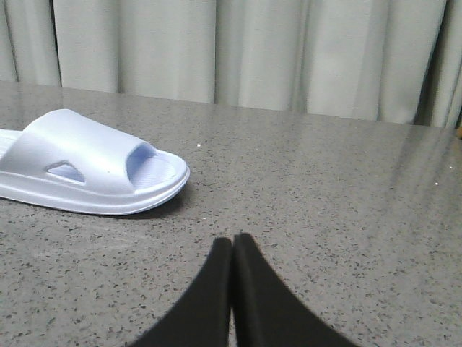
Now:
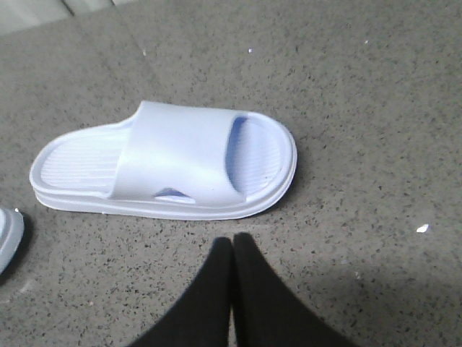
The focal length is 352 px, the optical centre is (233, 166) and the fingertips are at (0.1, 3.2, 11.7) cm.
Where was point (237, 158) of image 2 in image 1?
[137, 173]
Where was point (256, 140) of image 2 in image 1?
[157, 167]
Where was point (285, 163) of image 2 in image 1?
[179, 173]
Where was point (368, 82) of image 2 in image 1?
[253, 167]
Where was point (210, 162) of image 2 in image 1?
[114, 154]
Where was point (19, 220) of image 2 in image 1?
out of view
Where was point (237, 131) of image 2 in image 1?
[143, 162]
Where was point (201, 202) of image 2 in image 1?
[91, 185]
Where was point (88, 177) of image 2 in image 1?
out of view
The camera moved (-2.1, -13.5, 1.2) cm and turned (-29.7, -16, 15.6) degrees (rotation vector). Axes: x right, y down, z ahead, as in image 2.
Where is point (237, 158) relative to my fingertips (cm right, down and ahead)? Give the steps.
Match in image 1: (137, 173)
Lens distortion: small
Without the rotation = (137, 173) rotated by (29.7, 16, -15.6) degrees = (212, -5)
Parallax in y = -5 - 158 = -163 px
Pixels from centre = -5 - 166 = -171 px
Depth = (focal length × move down - pixels from centre × move ahead) / parallax = (352 × (-13.5) - (-171) × 1.2) / (-163) = (-4752 - (-205.2)) / (-163) = -4546.8 / (-163) = 27.9 cm
Right of the camera = (x - centre x) × depth / focal length = (237 - 233) × 27.9 / 352 = 0.3 cm
Down from the camera = (y - centre y) × depth / focal length = (158 - 166) × 27.9 / 352 = -0.6 cm
Offset = (right, down, depth) - fingertips = (0.3, -0.6, 27.9) - (0.1, 3.2, 11.7) = (0.2, -3.8, 16.2) cm
If I closed now, would that point be between the fingertips? no
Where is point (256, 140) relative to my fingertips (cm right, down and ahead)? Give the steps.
Match in image 1: (157, 167)
Lens distortion: small
Without the rotation = (157, 167) rotated by (29.7, 16, -15.6) degrees = (230, -20)
Parallax in y = -20 - 140 = -160 px
Pixels from centre = -20 - 166 = -186 px
Depth = (focal length × move down - pixels from centre × move ahead) / parallax = (352 × (-13.5) - (-186) × 1.2) / (-160) = (-4752 - (-223.2)) / (-160) = -4528.8 / (-160) = 28.3 cm
Right of the camera = (x - centre x) × depth / focal length = (256 - 233) × 28.3 / 352 = 1.8 cm
Down from the camera = (y - centre y) × depth / focal length = (140 - 166) × 28.3 / 352 = -2.1 cm
Offset = (right, down, depth) - fingertips = (1.8, -2.1, 28.3) - (0.1, 3.2, 11.7) = (1.7, -5.3, 16.6) cm
If I closed now, would that point be between the fingertips? no
